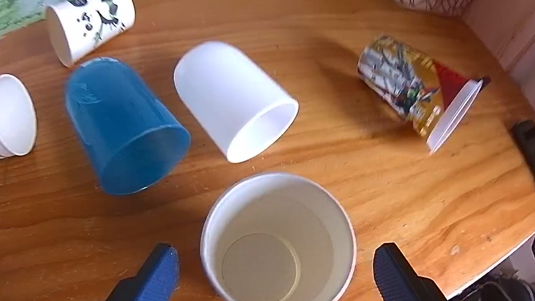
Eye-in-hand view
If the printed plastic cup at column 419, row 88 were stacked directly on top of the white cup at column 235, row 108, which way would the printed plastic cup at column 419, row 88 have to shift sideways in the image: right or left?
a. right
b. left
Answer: b
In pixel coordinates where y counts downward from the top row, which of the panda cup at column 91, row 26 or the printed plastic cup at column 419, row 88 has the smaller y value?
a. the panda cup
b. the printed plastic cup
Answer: a
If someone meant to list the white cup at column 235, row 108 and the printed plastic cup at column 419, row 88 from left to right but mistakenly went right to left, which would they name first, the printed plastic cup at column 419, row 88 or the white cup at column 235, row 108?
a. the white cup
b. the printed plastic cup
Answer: b
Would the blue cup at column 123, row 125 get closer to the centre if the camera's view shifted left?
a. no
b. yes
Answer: b
